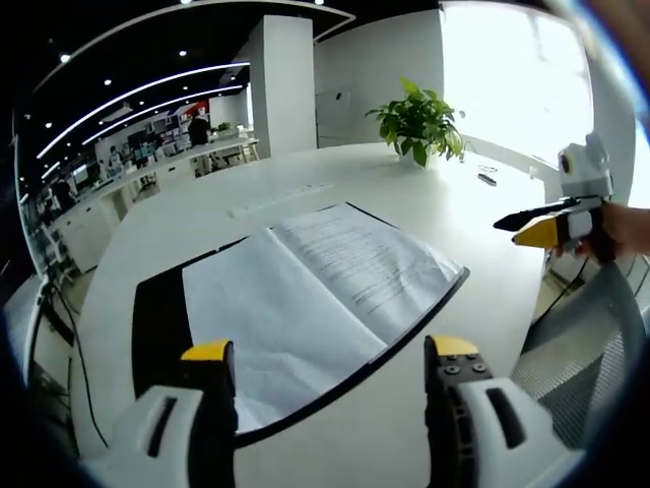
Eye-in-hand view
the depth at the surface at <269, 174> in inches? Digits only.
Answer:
30.0
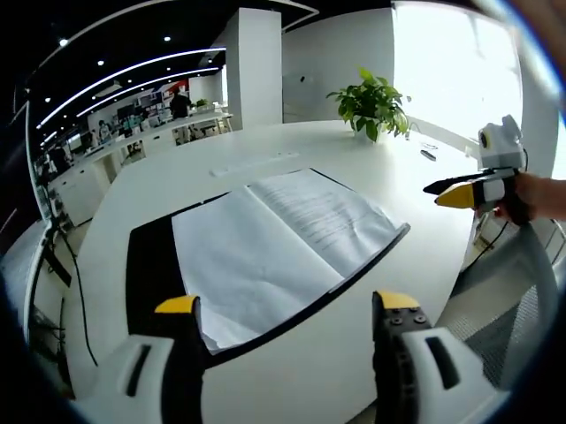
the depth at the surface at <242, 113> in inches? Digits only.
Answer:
98.5
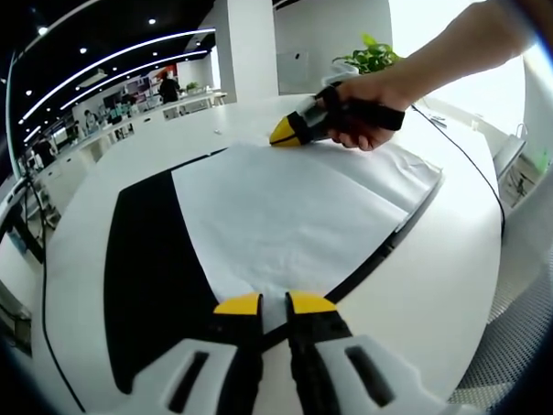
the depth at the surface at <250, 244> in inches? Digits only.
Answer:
6.3
